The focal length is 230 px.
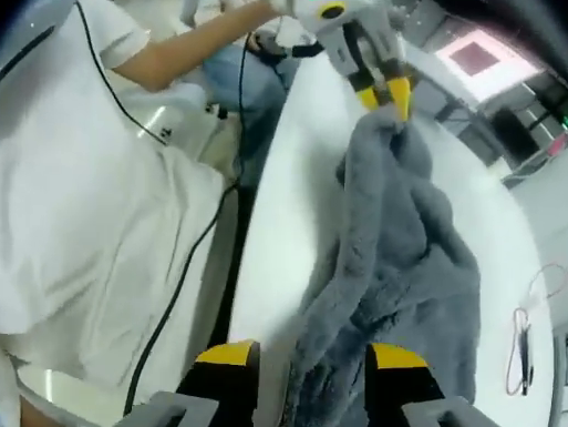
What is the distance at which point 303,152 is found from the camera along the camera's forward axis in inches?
10.49

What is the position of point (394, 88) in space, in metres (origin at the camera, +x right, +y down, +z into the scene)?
(0.110, -0.134, 0.200)

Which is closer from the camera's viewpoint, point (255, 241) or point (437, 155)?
point (255, 241)

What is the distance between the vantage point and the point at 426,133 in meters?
0.469

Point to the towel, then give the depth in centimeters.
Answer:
(402, 283), 17.9 centimeters

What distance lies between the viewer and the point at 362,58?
0.211 m

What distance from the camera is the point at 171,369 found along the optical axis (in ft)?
0.627

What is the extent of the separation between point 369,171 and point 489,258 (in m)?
0.387

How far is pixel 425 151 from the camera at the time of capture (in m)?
0.253

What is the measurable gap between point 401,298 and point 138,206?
286mm

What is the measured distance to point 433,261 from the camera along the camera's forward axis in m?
0.196

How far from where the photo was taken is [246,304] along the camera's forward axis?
164 mm

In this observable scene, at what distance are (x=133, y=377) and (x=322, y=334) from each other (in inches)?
8.39

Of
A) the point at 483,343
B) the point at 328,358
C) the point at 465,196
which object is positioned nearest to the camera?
the point at 328,358

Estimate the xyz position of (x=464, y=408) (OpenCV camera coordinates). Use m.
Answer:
(0.053, 0.057, 0.035)

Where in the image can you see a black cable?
[178, 284]

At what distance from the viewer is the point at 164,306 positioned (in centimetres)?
21.4

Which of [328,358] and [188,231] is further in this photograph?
[188,231]

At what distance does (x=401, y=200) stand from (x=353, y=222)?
8.3cm
